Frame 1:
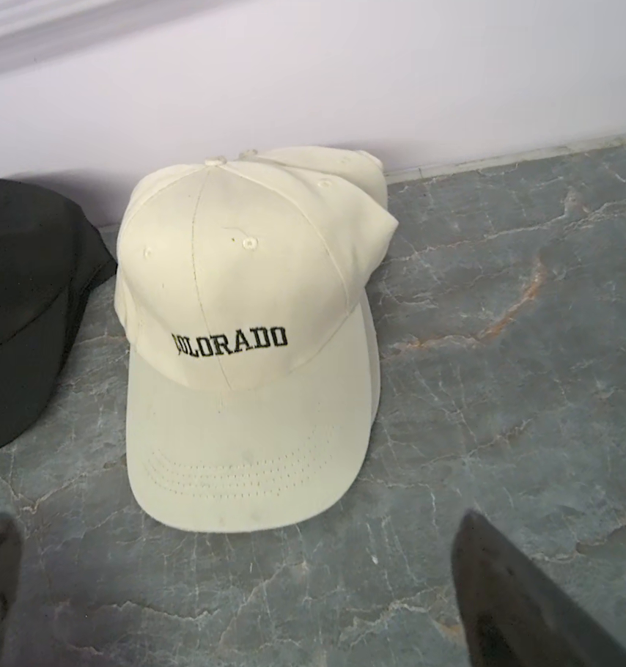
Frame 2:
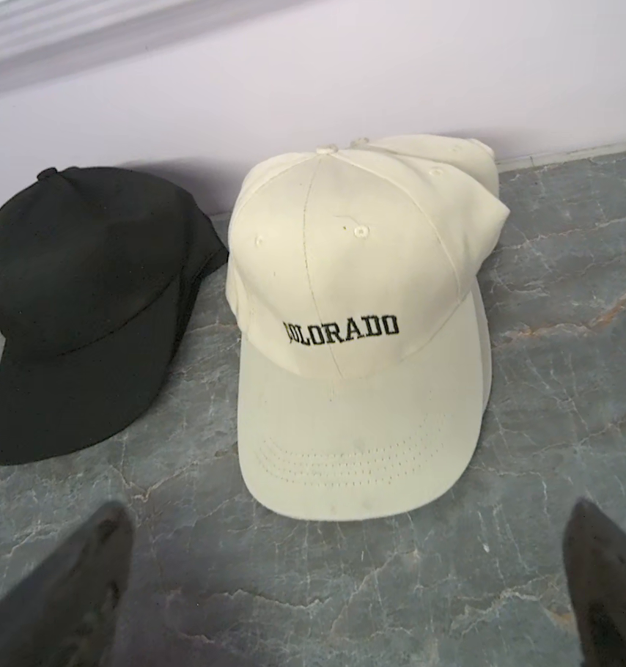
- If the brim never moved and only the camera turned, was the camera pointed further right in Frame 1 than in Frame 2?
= yes
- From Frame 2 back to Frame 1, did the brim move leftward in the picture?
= yes
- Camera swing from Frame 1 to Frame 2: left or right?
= left
